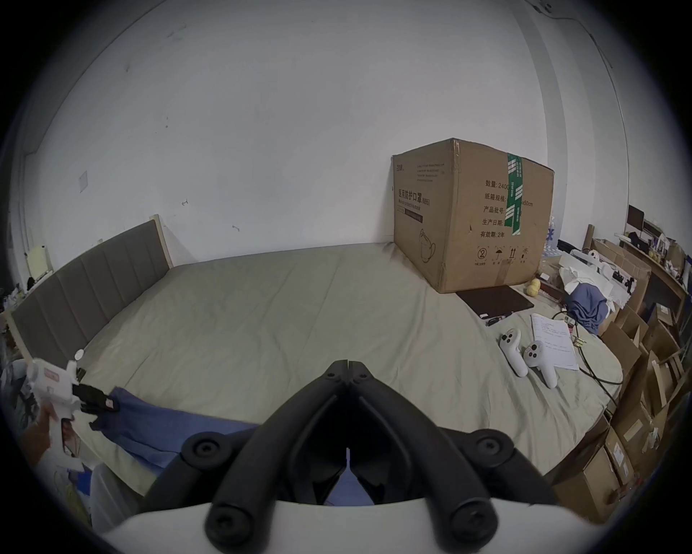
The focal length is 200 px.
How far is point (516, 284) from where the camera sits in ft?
2.17

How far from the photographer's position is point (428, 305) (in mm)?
590

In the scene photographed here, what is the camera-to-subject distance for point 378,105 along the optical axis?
0.82m

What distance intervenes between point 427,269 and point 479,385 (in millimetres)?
494

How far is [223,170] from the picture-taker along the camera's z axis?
3.024ft

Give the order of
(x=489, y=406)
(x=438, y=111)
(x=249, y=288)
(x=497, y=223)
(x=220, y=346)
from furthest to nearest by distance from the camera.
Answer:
1. (x=438, y=111)
2. (x=249, y=288)
3. (x=497, y=223)
4. (x=220, y=346)
5. (x=489, y=406)

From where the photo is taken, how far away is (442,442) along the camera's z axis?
4.6cm

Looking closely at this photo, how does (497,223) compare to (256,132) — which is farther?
(256,132)

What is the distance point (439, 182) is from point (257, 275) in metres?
0.80

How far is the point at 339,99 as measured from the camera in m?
0.80

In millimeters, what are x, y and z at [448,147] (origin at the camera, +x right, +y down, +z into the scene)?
(295, -370, 462)

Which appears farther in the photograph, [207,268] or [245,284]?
[207,268]

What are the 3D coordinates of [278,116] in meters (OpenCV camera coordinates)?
(-0.350, -0.841, 0.819)

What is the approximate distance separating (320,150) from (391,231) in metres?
0.60

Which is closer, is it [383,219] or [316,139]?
[316,139]

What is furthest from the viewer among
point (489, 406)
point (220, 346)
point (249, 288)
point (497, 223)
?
point (249, 288)

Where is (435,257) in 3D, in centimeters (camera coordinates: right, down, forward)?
(31.4, -6.9, 66.7)

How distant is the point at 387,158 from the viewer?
969mm

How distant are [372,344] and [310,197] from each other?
862mm

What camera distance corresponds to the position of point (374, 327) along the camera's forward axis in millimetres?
521

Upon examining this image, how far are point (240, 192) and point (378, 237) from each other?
0.84 metres

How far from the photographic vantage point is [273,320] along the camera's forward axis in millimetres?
563

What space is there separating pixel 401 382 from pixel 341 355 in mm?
146
